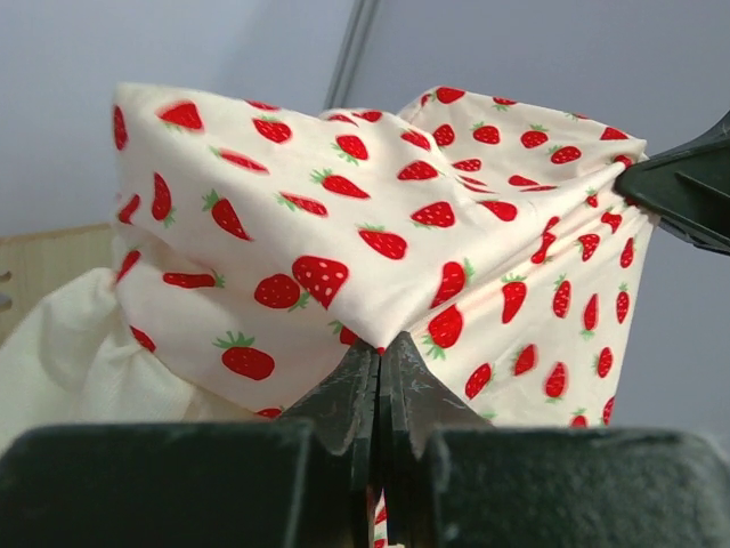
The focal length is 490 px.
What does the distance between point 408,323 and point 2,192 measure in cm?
63.9

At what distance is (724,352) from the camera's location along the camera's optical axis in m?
0.668

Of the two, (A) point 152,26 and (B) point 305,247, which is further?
(A) point 152,26

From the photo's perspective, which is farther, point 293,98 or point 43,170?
point 293,98

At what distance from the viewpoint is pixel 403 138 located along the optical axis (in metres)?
0.216

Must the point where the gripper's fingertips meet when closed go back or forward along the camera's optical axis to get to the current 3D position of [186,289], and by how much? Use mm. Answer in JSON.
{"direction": "forward", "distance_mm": 27}

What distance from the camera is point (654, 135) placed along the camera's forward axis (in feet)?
2.100

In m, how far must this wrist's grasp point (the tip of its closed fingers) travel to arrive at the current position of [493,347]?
0.064

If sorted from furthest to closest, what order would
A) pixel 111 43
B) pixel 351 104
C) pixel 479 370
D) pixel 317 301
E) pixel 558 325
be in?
1. pixel 351 104
2. pixel 111 43
3. pixel 558 325
4. pixel 479 370
5. pixel 317 301

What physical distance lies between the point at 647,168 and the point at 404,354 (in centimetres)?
22.6

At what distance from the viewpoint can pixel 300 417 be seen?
8.2cm

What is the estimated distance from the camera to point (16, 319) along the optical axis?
59.7 centimetres

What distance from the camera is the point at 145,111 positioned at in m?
0.177

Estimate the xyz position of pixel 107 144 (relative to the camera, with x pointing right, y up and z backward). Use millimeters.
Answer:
(-332, 168, -653)

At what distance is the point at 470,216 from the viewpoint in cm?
18.1

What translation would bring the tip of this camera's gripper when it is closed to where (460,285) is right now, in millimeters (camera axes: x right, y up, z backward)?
(24, 16, -9)

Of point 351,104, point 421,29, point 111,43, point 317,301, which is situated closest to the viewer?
point 317,301

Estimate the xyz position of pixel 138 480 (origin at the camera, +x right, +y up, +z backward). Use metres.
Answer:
(-0.014, -0.013, -0.032)

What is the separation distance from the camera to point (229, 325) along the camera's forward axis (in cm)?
16.9

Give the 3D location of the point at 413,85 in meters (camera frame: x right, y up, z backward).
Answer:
(0.084, 0.324, -0.839)

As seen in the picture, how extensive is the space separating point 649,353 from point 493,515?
0.835 meters

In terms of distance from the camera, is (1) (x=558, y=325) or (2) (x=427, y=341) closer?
(2) (x=427, y=341)

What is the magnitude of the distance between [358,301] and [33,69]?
1.906 ft

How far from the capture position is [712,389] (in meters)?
0.691

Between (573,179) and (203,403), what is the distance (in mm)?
207

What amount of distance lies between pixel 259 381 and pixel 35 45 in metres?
0.544

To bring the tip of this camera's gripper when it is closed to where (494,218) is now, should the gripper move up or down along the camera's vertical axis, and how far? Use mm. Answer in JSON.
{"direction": "up", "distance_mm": 41}
